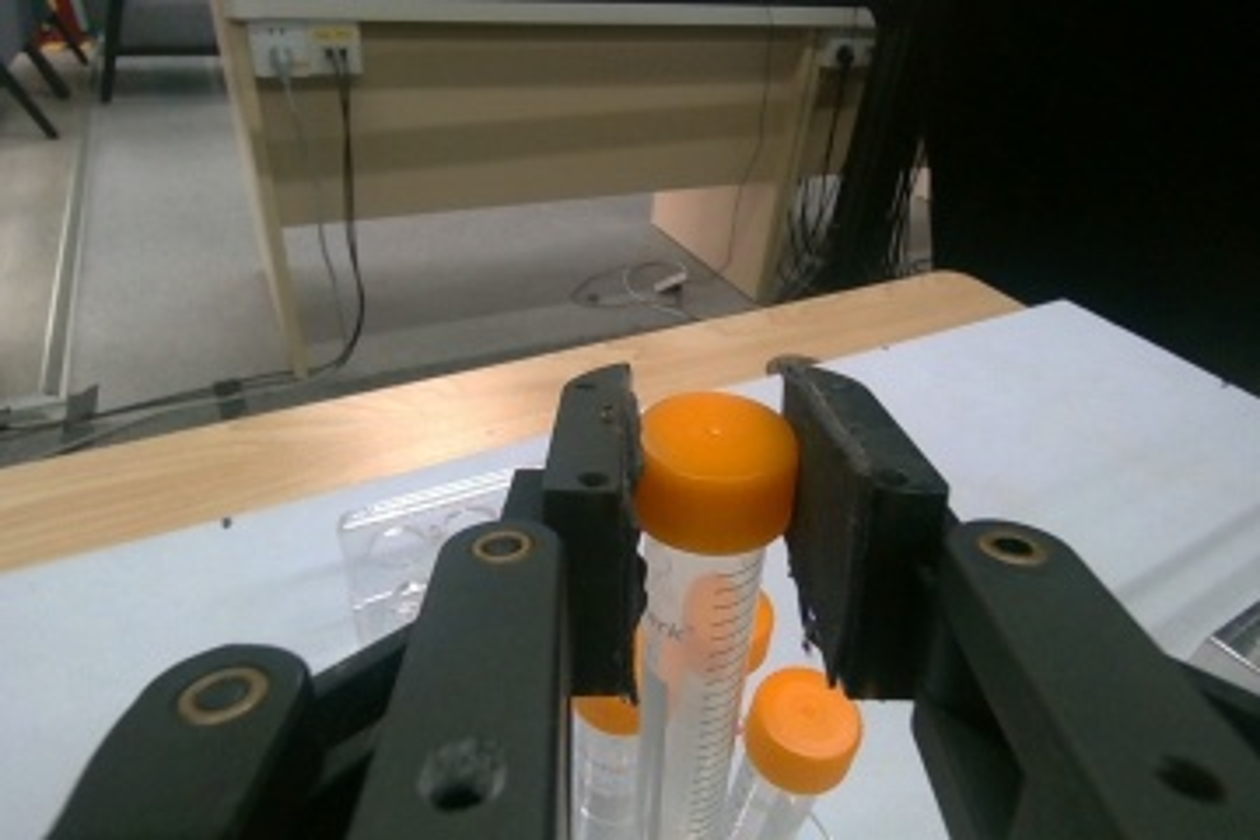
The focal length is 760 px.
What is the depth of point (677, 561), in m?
0.10
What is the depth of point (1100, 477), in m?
0.41
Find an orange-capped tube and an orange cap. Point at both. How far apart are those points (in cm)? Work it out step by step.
Orange-capped tube: at (715, 495), depth ≈ 9.5 cm
Orange cap: at (803, 729), depth ≈ 13.9 cm
Difference across the image ≈ 5.2 cm
Depth difference = 13.9 - 9.5 = 4.4 cm
Total distance = √(difference across the image² + depth difference²) = √(5.2² + 4.4²) = 6.8 cm
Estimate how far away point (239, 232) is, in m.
2.14
